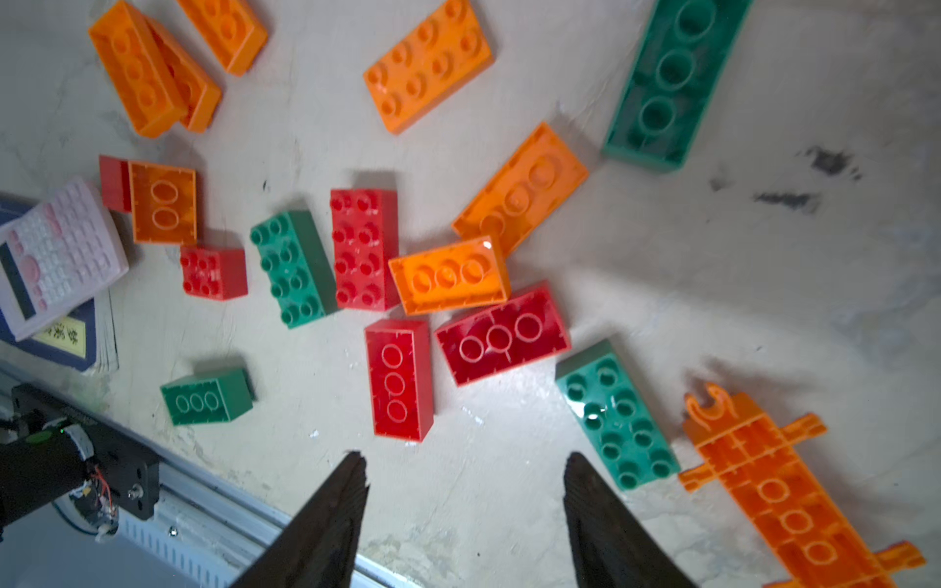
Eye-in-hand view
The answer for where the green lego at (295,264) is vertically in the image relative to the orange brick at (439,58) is down.
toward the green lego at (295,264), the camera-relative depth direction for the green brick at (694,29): farther
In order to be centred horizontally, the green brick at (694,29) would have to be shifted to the left.
